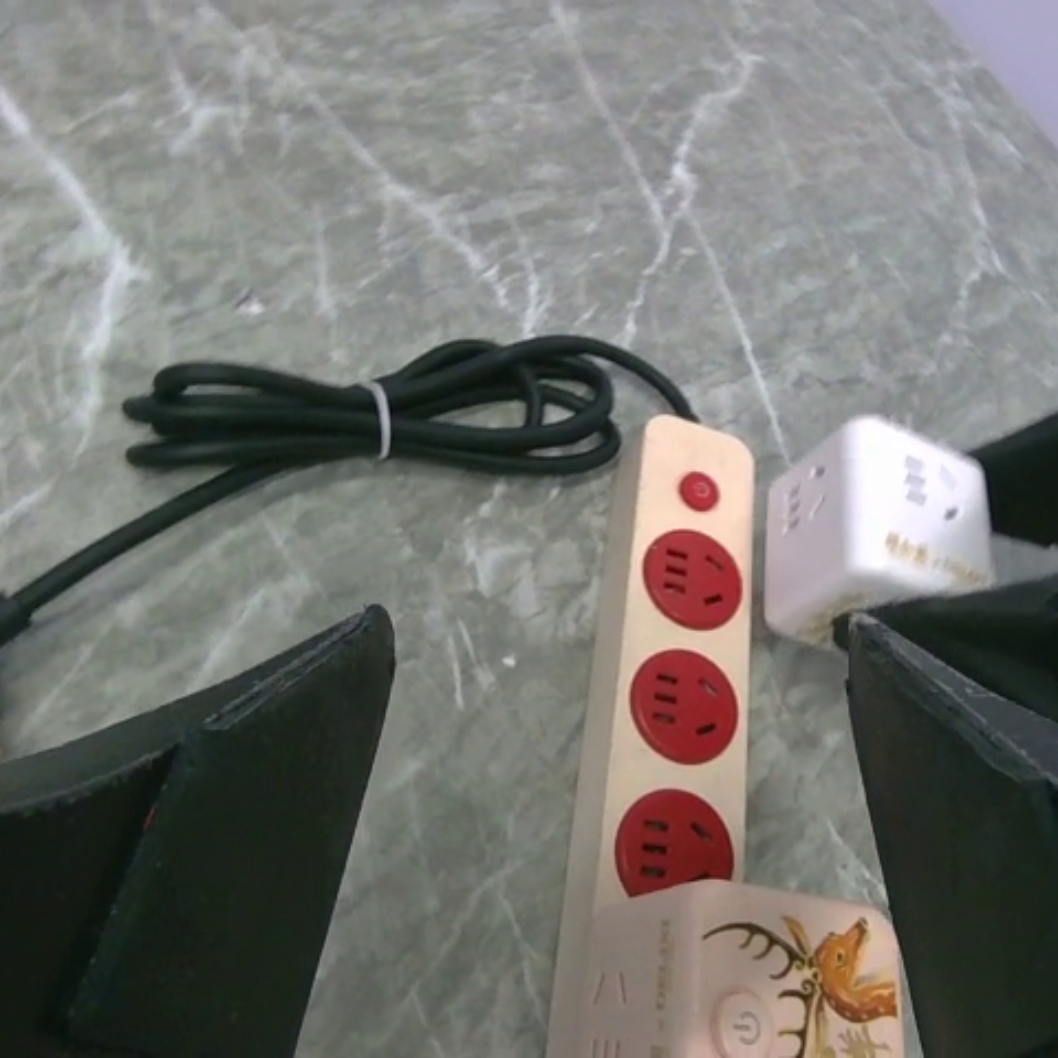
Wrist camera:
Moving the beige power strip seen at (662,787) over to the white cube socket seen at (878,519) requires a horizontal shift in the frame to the right.
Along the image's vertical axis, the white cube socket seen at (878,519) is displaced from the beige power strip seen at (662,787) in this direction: up.
